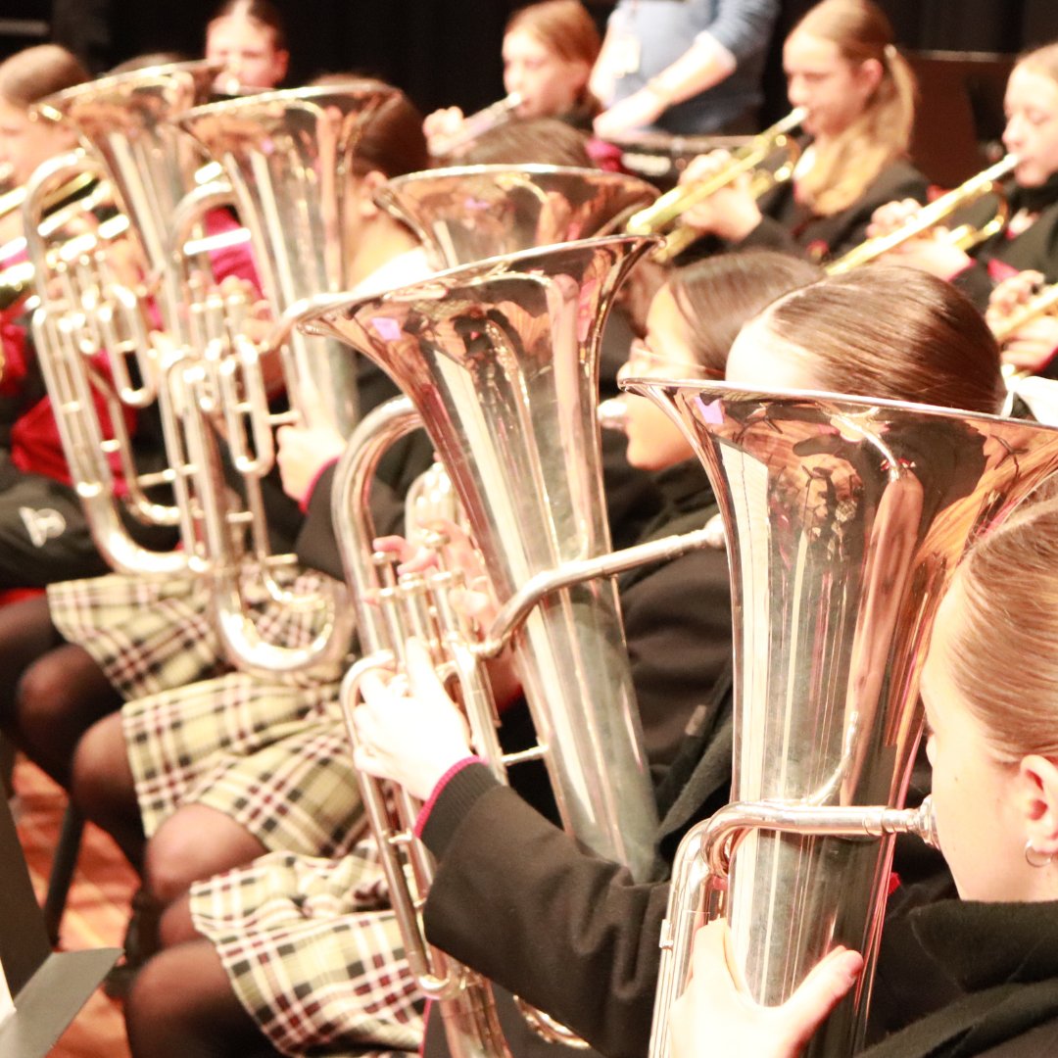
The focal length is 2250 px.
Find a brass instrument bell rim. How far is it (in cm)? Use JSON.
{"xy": [462, 276], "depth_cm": 163.2}
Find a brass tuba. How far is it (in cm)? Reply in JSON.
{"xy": [111, 300], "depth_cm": 247.4}
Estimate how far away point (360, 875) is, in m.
1.981
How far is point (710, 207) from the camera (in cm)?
258.8
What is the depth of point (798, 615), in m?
1.408
